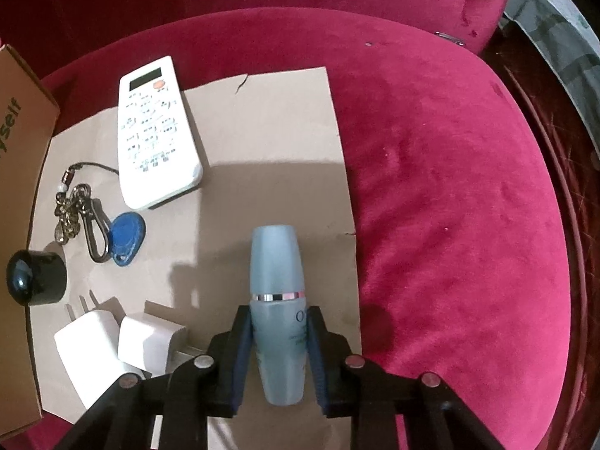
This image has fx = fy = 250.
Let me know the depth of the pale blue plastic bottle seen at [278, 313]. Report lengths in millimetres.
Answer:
It's 107 millimetres away.
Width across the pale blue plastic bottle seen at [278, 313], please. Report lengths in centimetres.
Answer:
Approximately 2.5 centimetres.
